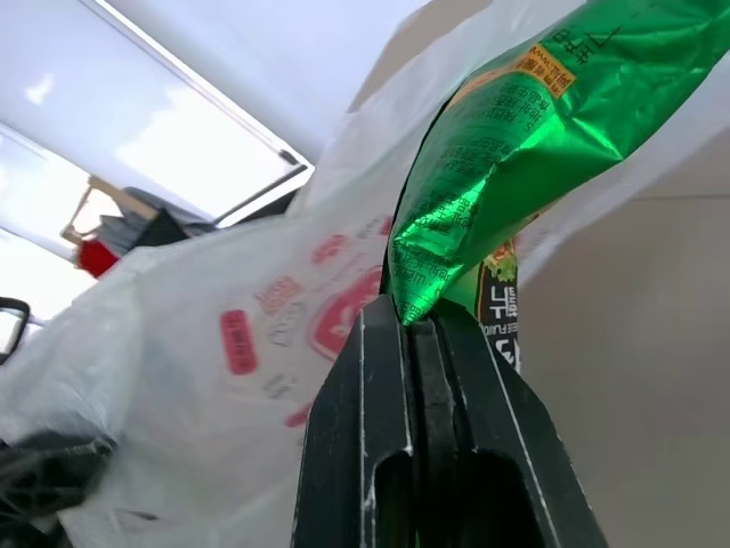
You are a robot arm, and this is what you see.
**Question:** I want to know how far the surface at (x=461, y=193) is from the surface at (x=566, y=184). I need it in centimetres.
**Answer:** 2.0

**Question:** Depth of the surface at (x=520, y=66) from the viewer? I need it in centimetres.
**Answer:** 8.5

**Question:** Report the depth value at the surface at (x=461, y=193). I need it in centimetres.
**Answer:** 8.0

**Question:** please estimate depth for the surface at (x=623, y=143)
I need it in centimetres.
**Answer:** 8.0

**Question:** Does the surface at (x=443, y=394) lie beyond 10 cm of the camera? Write 1 for yes and 0 for no.
**Answer:** 0

